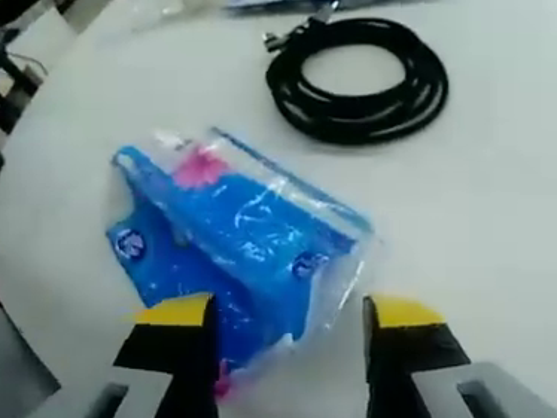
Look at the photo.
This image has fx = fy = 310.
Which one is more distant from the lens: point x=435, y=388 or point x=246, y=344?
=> Point x=246, y=344.
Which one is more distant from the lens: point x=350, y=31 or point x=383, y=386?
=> Point x=350, y=31.
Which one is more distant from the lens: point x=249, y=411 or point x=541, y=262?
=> Point x=249, y=411.
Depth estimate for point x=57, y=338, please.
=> 180 millimeters.
